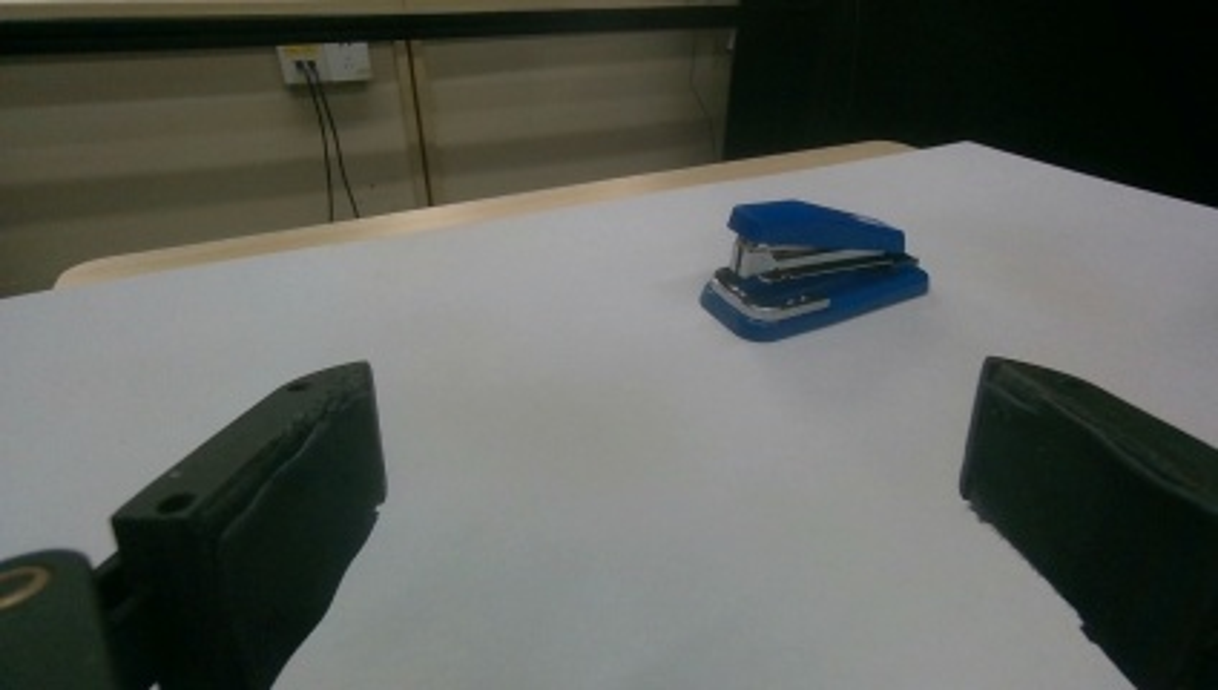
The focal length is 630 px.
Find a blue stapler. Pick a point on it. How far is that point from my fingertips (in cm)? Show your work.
Where the fingertips would meet: at (662, 386), depth ≈ 11.4 cm
Blue stapler: at (823, 265), depth ≈ 33.8 cm
Ahead = object depth − fingertip depth = 33.8 − 11.4 = 22.4 cm
Right of the fingertips ≈ 10.6 cm
Down from the fingertips ≈ -5.1 cm
Total distance = √(ahead² + right² + down²) = √(22.4² + 10.6² + (-5.1)²) = 25.3 cm
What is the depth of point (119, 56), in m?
1.103
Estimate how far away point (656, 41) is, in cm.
166.7
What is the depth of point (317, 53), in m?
1.253
